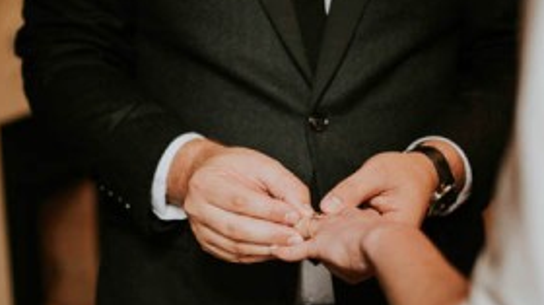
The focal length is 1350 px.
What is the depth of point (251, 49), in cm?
138.8
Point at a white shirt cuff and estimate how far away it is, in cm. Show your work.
Pixel: (164, 181)
Edge pixels: (162, 220), (177, 136)
Span in the image = sqrt((177 - 162)**2 + (220 - 136)**2) = 85 px
Physical span ~ 8.9 cm
Distance = focal length * physical span / span in the image = 1350 * 8.9 / 85 = 141.4 cm
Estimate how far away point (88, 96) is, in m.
1.44
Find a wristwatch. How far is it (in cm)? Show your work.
Pixel: (443, 185)
Edge pixels: (430, 146), (447, 210)
Span in the image = sqrt((447 - 430)**2 + (210 - 146)**2) = 66 px
Physical span ~ 6.8 cm
Distance = focal length * physical span / span in the image = 1350 * 6.8 / 66 = 139.1 cm
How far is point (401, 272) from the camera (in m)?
1.05
